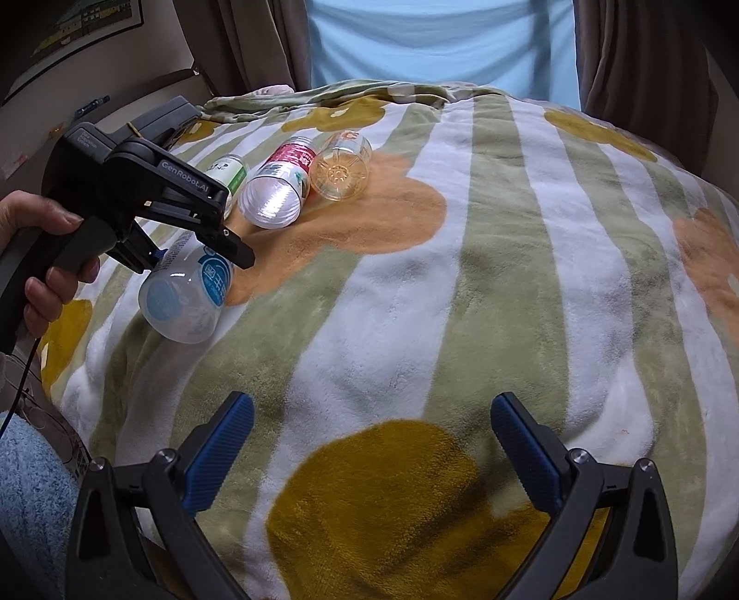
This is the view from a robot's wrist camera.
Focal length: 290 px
Q: At what distance from the camera does point 311,456 appear? Answer in cm.
A: 12.1cm
Q: At what distance from the camera does the soft striped flower blanket at pixel 508,276 appear? Answer in cm.
A: 16.9cm
Q: At what distance from the camera does point 385,306 appear? Answer in cm.
A: 16.8cm
Q: At what distance from the camera does point 368,552 appear? Answer in cm.
A: 9.2cm
Q: At what distance from the camera does point 475,255 appear? Answer in cm.
A: 18.6cm
